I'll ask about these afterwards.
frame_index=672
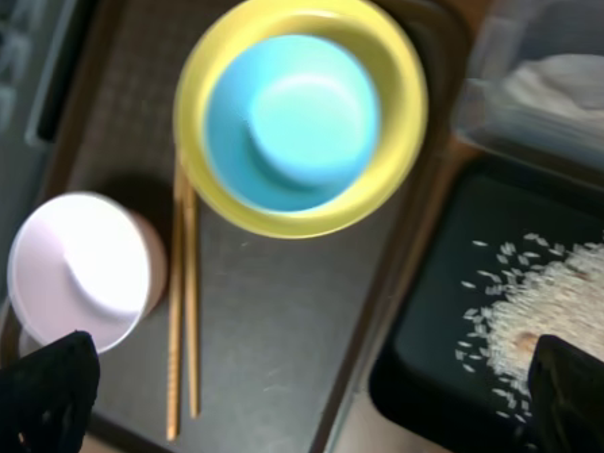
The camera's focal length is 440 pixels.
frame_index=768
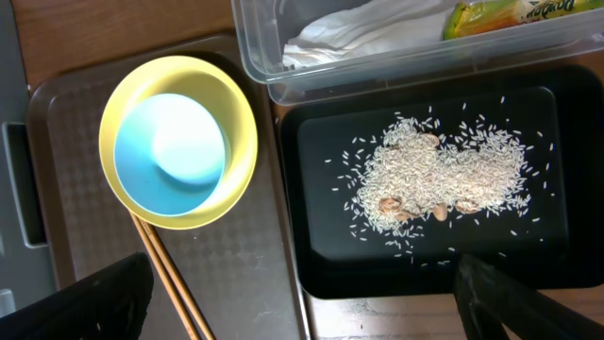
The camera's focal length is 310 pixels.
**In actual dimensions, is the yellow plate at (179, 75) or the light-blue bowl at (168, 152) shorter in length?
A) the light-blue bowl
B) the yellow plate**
A

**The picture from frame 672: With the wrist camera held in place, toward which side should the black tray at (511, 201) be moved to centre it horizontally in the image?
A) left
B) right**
A

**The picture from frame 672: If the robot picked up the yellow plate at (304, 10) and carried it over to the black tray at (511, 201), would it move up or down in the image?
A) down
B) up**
A

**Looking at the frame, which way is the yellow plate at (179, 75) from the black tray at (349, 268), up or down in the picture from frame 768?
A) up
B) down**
A

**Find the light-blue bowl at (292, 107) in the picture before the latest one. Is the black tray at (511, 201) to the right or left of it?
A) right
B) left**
A

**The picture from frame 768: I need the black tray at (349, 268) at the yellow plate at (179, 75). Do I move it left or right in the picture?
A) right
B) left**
B

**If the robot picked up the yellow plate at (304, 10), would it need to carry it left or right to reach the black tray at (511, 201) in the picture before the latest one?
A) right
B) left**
A

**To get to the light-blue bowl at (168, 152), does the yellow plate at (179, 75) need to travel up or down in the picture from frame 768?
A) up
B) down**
B

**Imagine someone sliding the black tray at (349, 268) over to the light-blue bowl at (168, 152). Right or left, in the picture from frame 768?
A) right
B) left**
B

